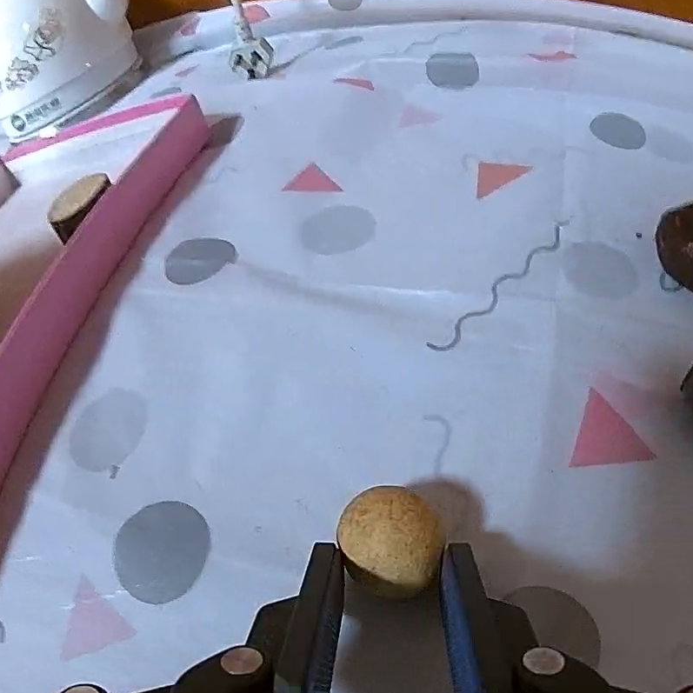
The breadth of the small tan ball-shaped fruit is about 1 in.
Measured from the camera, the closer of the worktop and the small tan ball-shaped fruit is the small tan ball-shaped fruit.
